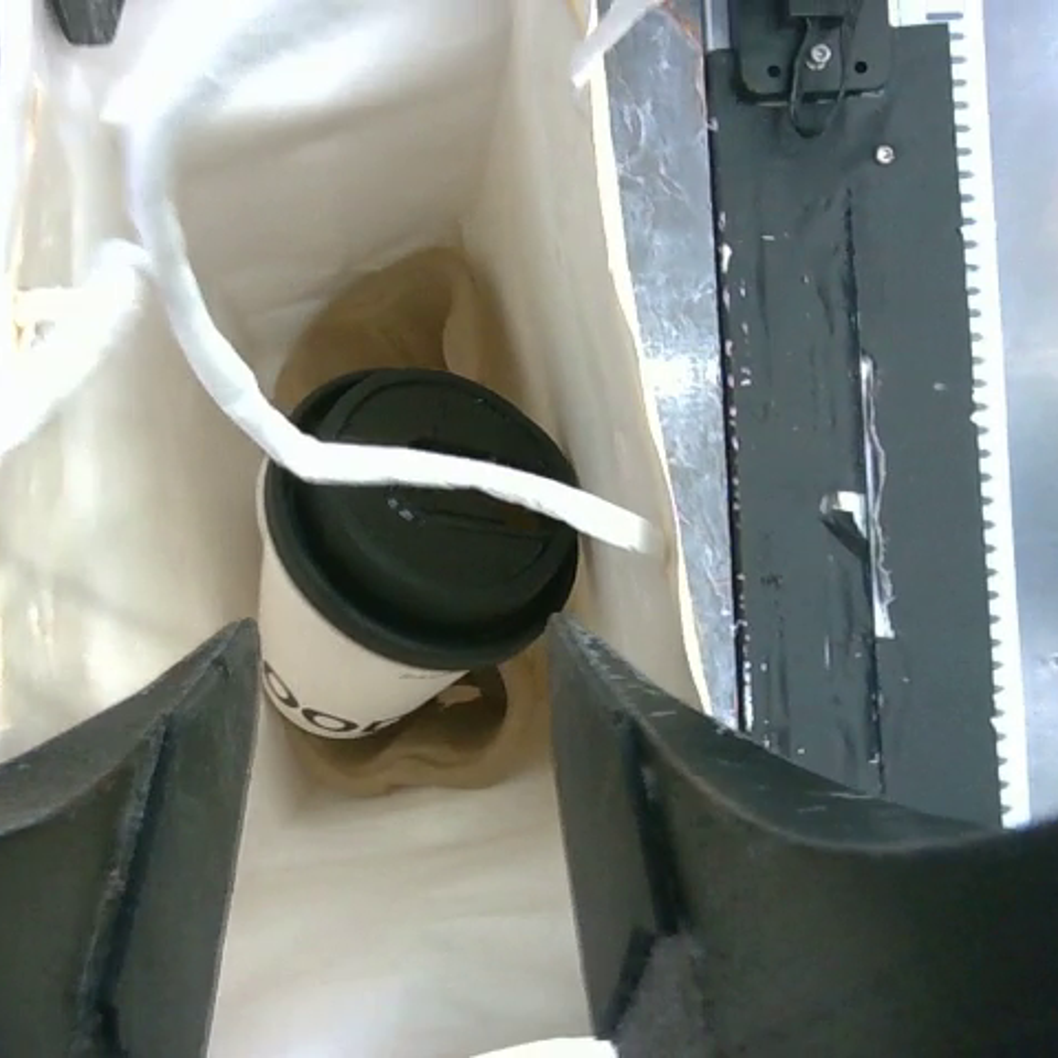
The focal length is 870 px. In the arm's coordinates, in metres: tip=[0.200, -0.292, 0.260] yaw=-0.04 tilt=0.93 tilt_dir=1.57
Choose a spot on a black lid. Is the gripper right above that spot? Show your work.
Black lid: at (446, 578)
Where the gripper would land: (416, 621)
Error right in the image ≈ 0.008 m
Error up in the image ≈ 0.010 m
Image right, in the arm's axes = (cos(yaw), sin(yaw)) = (cos(-0.04), sin(-0.04)) = (0.999, -0.040)
Image up, in the arm's axes = (-sin(yaw), cos(yaw)) = (0.040, 0.999)
Move = error right * image right + error up * image up = 0.008 * (0.999, -0.040) + 0.010 * (0.040, 0.999) = (0.008, 0.010) m
Goal = tip + move = (0.200, -0.292) + (0.008, 0.010) = (0.208, -0.282) m
Length of the move = sqrt(0.008^2 + 0.010^2) = 0.013 m
Lined up (within 0.02 m)? 0.013 < 0.02, so yes
